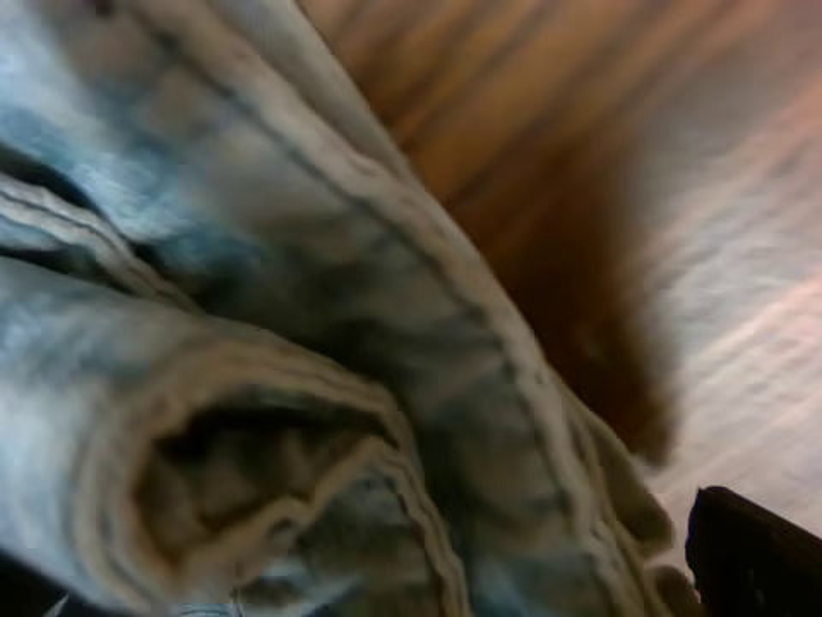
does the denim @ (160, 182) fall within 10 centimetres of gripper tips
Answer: Yes
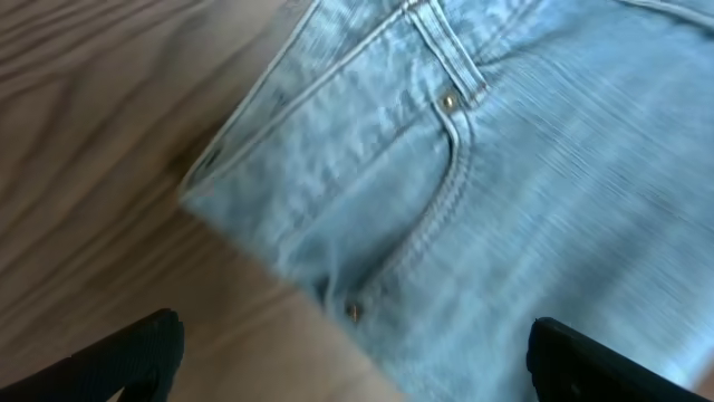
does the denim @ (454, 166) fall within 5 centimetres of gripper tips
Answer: No
